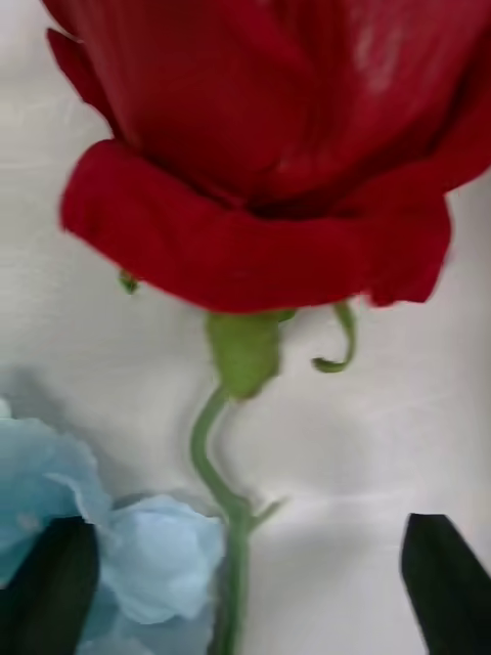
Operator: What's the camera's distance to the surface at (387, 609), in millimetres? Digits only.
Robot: 125
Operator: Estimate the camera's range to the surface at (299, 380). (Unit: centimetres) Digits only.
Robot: 10.8
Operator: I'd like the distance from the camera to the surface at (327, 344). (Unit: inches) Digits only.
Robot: 4.2
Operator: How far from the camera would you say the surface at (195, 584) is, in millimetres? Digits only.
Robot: 113
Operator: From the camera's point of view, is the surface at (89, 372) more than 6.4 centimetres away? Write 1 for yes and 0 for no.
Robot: 1
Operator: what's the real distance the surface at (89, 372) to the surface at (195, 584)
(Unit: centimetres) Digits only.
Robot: 6.7
